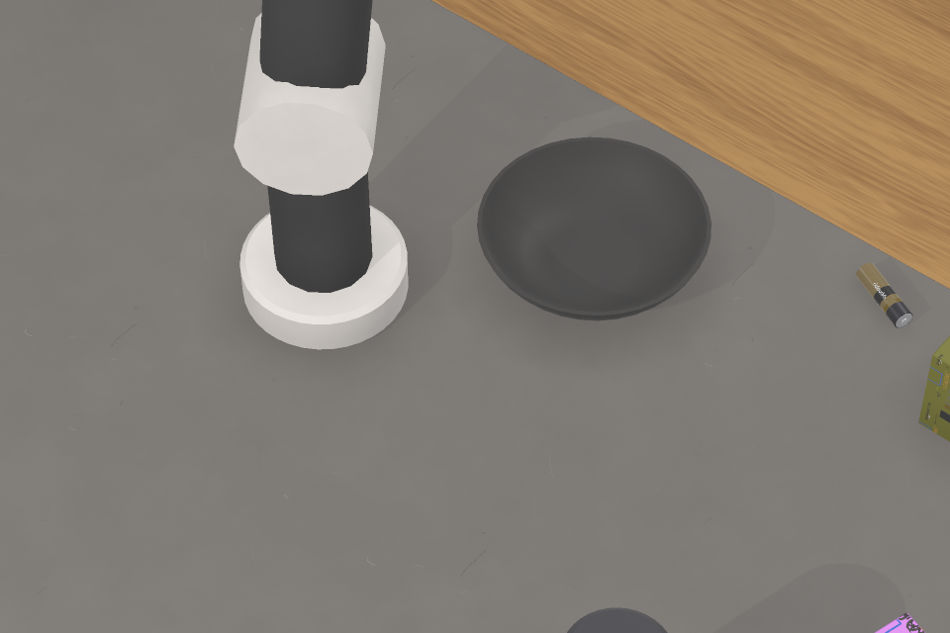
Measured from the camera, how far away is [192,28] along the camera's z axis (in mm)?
2016

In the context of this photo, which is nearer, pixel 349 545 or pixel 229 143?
pixel 349 545

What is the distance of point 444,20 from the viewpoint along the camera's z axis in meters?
2.02

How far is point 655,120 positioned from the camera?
293.6cm

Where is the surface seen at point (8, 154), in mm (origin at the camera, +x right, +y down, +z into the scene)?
(-333, -116, 1938)

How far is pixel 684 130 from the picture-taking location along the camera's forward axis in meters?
2.93

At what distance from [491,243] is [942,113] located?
1.21 m

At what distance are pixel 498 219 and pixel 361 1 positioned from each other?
0.952 ft

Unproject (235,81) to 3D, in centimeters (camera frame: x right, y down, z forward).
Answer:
(-17.5, -17.2, 198.2)

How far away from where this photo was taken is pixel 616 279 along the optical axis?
73.15 inches

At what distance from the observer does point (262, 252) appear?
1.83 meters

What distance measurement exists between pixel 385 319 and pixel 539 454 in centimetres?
14.6

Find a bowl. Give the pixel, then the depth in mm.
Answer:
(594, 227), 1887 mm

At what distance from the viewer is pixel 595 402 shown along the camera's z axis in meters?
1.80

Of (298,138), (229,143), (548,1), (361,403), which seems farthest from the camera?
(548,1)

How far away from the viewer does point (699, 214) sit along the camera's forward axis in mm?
1856

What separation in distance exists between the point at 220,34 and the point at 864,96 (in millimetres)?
1126

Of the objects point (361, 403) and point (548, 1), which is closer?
point (361, 403)
